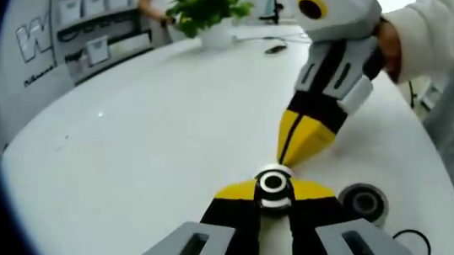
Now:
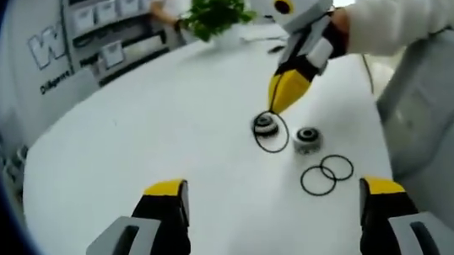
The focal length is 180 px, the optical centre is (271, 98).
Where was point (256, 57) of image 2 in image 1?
[251, 59]
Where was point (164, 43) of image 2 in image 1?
[151, 41]
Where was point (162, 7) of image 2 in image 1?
[150, 0]
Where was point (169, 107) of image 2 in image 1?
[128, 122]
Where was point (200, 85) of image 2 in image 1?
[174, 92]
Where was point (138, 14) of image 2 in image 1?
[127, 9]
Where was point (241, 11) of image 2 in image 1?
[235, 2]
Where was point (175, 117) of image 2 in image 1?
[131, 141]
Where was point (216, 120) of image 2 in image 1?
[187, 157]
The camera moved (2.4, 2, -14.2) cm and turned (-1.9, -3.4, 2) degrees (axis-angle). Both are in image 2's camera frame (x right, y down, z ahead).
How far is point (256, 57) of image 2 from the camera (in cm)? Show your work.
Same point in image 1: (251, 59)
Lens distortion: small
With the camera's turn undone = (251, 59) rotated by (1.9, 3.4, -2) degrees = (260, 53)
Disparity in x = 260 − 256 = 4 px, too small to triangulate
Estimated depth ≈ 66.7 cm
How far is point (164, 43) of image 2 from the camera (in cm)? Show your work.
Same point in image 1: (151, 41)
Lens distortion: too large to triangulate
Estimated depth ≈ 225.7 cm
